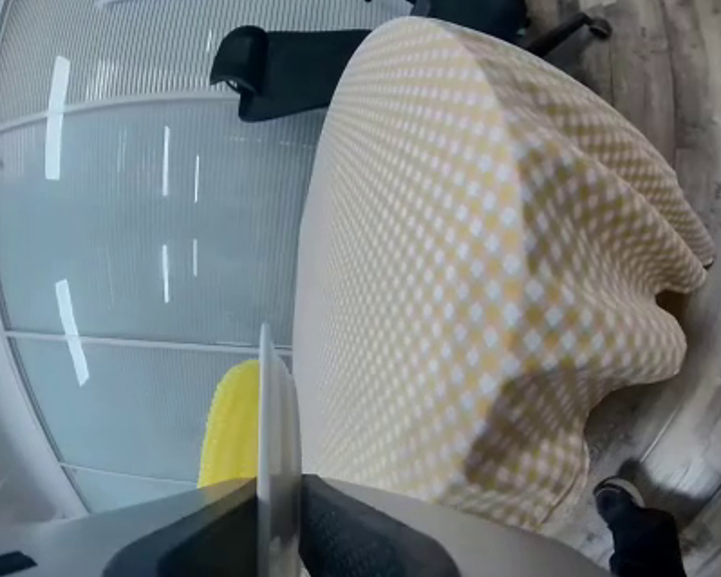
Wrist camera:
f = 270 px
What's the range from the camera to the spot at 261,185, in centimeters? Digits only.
103.5
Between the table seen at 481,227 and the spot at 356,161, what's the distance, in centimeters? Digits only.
33.2
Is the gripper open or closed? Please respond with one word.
Closed
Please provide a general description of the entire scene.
The view appears to be turned on its side and shows a table draped with a checkered cloth, beside ribbed, translucent wall panels and a wood-patterned floor. Part of a black chair is visible at the top, and a person's dark shoe and trouser leg appear at the lower right. In the foreground, dark gripper pads are positioned around a thin white object, next to a bumpy yellow item.
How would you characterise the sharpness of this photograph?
The photograph is somewhat soft and lacks fine detail.
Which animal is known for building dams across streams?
The beaver is known for building dams across streams.
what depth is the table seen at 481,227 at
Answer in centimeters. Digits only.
18.2
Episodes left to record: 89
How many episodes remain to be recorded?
89 episodes
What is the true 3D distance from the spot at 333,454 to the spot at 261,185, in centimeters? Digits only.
100.3
